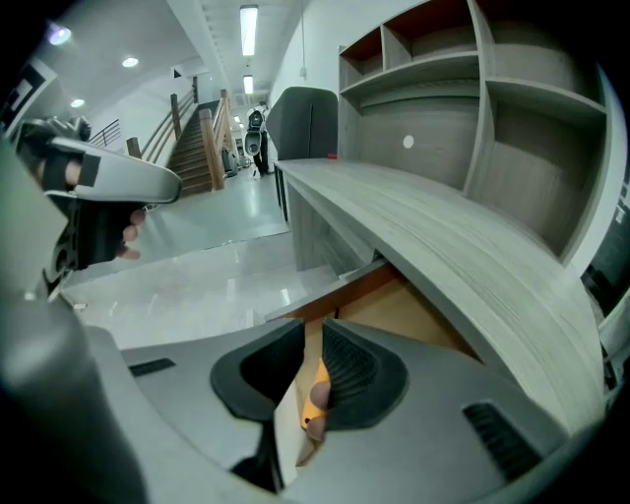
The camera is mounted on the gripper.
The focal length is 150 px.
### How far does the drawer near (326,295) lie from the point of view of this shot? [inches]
7.3

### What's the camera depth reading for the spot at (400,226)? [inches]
4.5

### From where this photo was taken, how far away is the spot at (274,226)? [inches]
39.7

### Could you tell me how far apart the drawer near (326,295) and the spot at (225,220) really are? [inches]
49.2

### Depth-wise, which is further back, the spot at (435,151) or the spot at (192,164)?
spot at (192,164)

